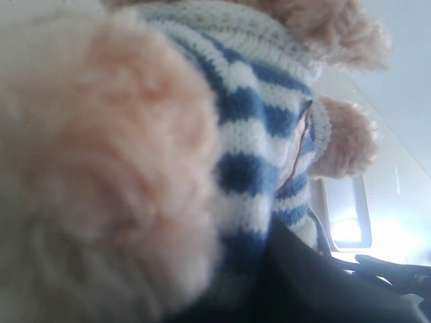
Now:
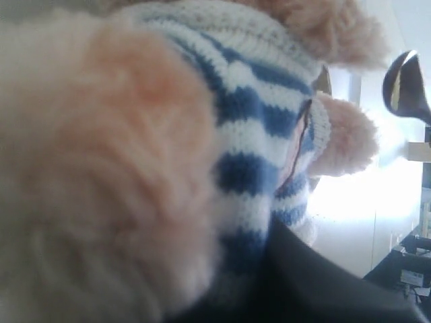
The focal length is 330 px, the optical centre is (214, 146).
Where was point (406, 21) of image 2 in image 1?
[404, 134]
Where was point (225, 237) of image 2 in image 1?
moved
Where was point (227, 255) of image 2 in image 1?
moved
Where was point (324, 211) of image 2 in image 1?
out of view
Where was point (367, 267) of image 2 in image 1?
out of view
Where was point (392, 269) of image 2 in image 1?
out of view
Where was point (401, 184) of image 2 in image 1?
out of view
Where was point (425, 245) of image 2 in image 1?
out of view
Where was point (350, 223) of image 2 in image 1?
out of view
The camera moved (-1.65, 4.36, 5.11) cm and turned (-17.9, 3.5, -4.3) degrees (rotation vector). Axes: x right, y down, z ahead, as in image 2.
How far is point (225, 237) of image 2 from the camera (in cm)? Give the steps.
Same point in image 1: it moved, so can't triangulate
Estimated depth ≈ 8.6 cm
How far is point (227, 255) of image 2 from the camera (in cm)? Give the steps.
Same point in image 1: it moved, so can't triangulate
Estimated depth ≈ 8.6 cm
